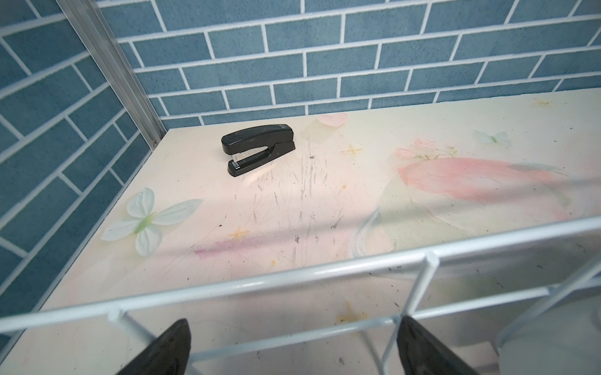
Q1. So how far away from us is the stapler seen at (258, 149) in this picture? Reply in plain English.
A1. Depth: 12.1 in.

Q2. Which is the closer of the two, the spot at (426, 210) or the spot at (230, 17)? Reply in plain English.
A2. The spot at (426, 210) is closer to the camera.

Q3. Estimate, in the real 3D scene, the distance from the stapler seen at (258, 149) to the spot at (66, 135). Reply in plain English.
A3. Best guess: 10.5 in.

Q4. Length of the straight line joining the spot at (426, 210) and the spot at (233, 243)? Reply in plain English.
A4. Approximately 8.4 in.

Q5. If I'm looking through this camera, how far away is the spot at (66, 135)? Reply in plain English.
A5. It's roughly 11.6 in from the lens.

